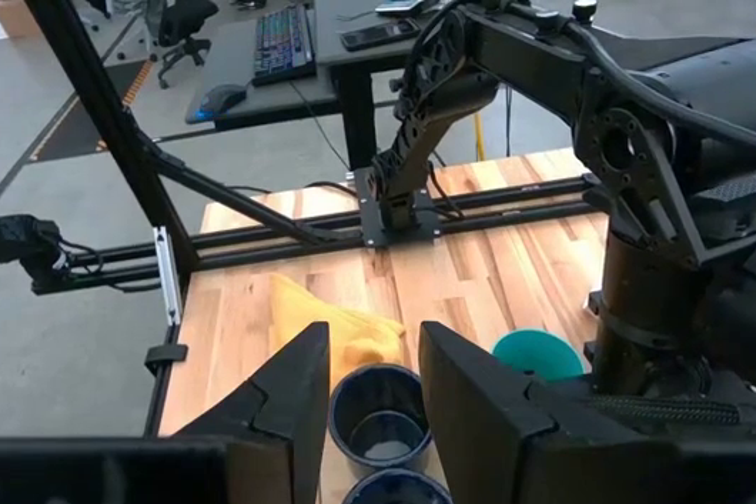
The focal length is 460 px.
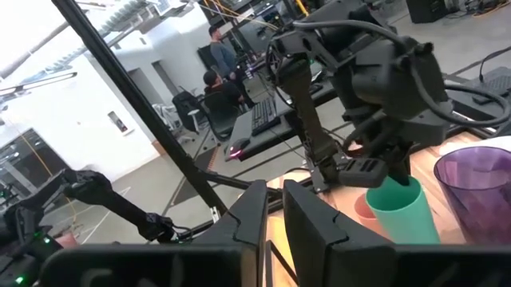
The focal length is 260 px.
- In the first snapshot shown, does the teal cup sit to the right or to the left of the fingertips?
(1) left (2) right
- (2)
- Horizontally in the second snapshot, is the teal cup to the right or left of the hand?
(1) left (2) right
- (2)
